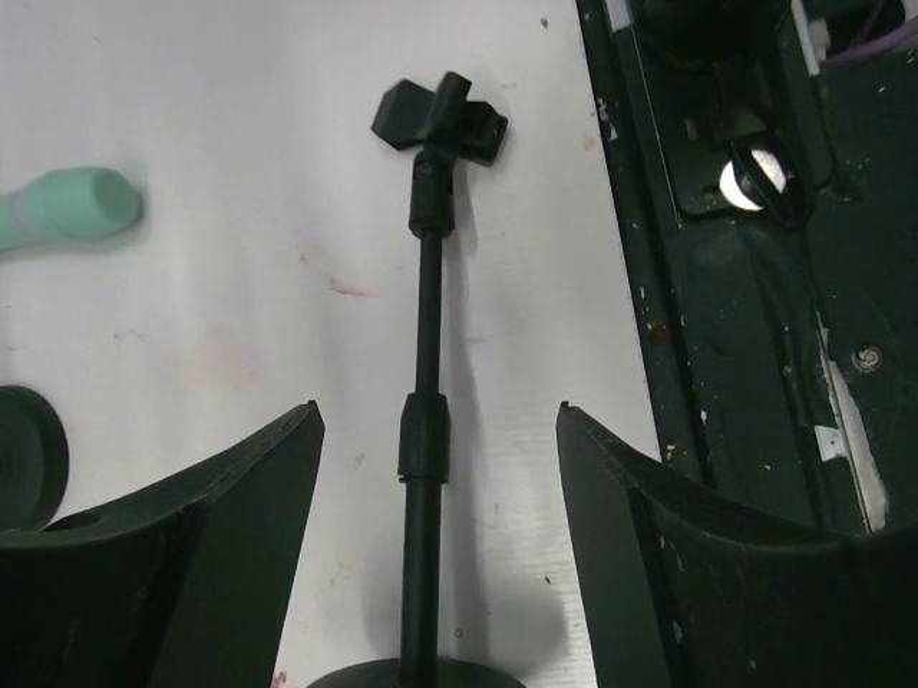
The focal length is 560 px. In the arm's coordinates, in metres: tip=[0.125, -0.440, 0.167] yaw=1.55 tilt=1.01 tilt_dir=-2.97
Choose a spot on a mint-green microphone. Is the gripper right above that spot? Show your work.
Mint-green microphone: at (83, 204)
Going straight down, the gripper lands at: (533, 415)
Offset right in the image ≈ -0.265 m
Offset up in the image ≈ 0.127 m
Image right, in the arm's axes = (cos(yaw), sin(yaw)) = (cos(1.55), sin(1.55)) = (0.021, 1.000)
Image up, in the arm's axes = (-sin(yaw), cos(yaw)) = (-1.000, 0.021)
Move = offset right × image right + offset up × image up = -0.265 × (0.021, 1.000) + 0.127 × (-1.000, 0.021) = (-0.133, -0.262) m
Goal = tip + move = (0.125, -0.440) + (-0.133, -0.262) = (-0.008, -0.702) m
Length of the move = √((-0.133)² + (-0.262)²) = 0.294 m
Lined up (within 0.02 m)? 0.294 ≥ 0.02, so no
